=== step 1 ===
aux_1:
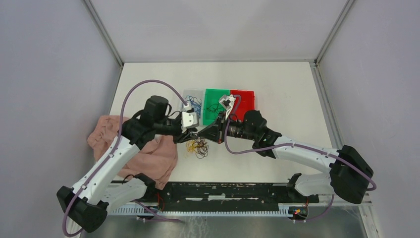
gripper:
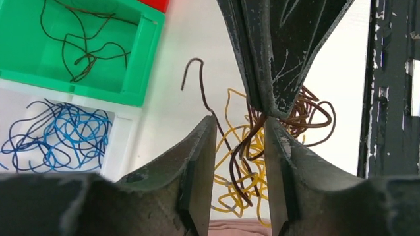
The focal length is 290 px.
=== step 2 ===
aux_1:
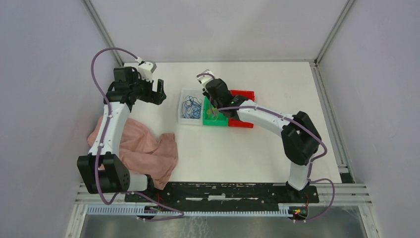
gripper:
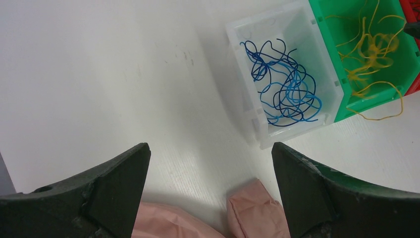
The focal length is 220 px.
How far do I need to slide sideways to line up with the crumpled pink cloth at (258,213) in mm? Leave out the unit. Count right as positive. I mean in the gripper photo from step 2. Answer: +72
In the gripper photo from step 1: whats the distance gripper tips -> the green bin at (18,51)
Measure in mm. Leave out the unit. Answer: 348
